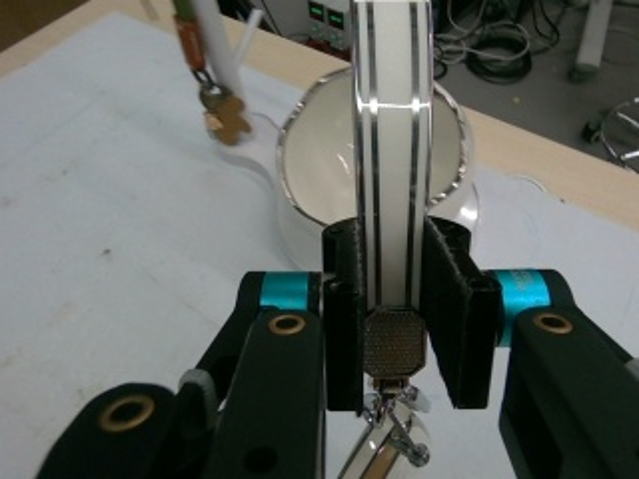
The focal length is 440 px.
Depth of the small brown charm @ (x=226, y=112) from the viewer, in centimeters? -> 36.6 cm
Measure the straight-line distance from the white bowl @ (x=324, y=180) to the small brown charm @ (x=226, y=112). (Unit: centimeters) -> 10.5 cm
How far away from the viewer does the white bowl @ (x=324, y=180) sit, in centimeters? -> 33.7 cm
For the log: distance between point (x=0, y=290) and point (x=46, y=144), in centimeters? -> 16.5 cm
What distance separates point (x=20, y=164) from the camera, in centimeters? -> 44.1 cm
